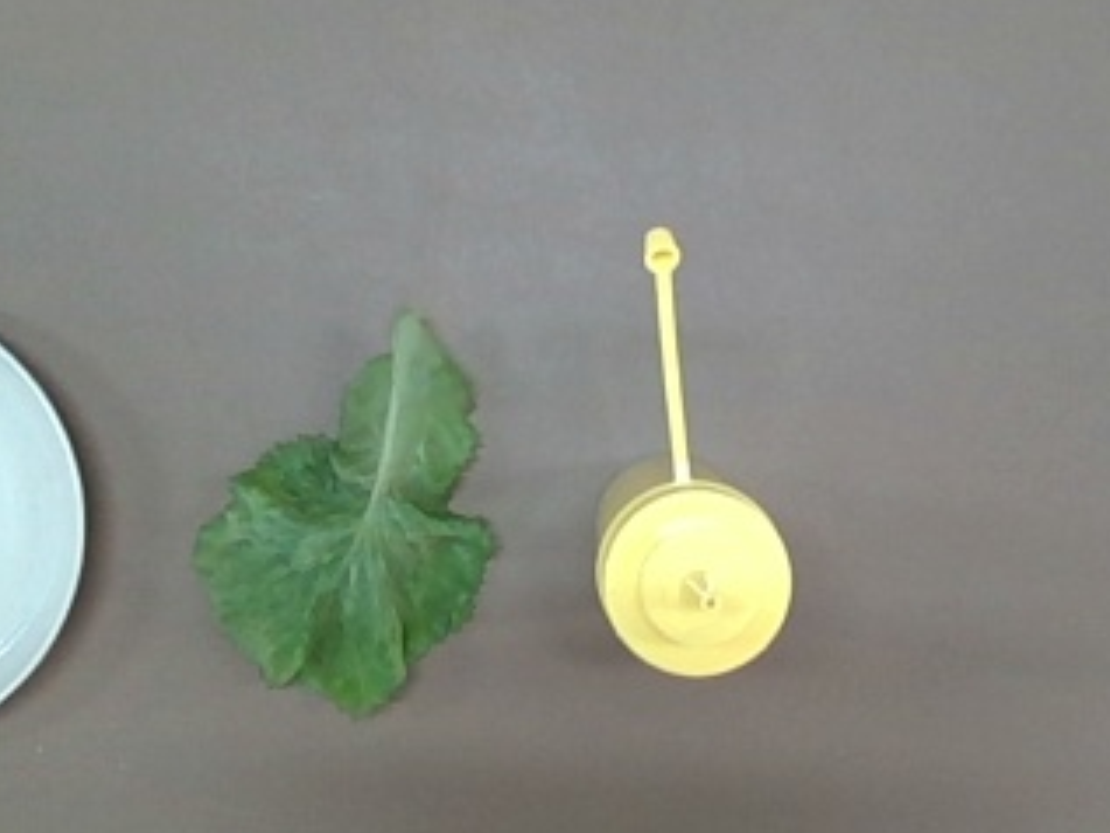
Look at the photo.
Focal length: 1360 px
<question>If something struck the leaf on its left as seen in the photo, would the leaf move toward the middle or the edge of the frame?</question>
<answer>The middle</answer>
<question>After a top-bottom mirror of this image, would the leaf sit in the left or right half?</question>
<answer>Left</answer>
